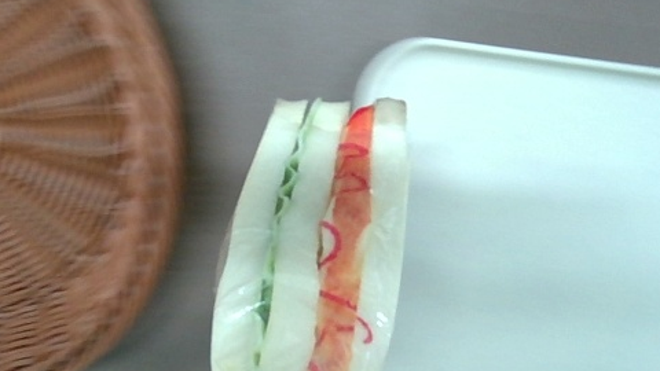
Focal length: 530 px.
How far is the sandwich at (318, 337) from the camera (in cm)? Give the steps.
Real size ≈ 4.4 cm
Endpoints: (213, 322), (387, 347)
Size in pixels = √((387 - 213)² + (347 - 322)²) = 176 px
Distance from the camera = focal length × real size / size in pixels = 530 × 4.4 / 176 = 13.2 cm
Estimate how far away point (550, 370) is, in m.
0.34
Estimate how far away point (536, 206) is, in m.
0.30
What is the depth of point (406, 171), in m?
0.16
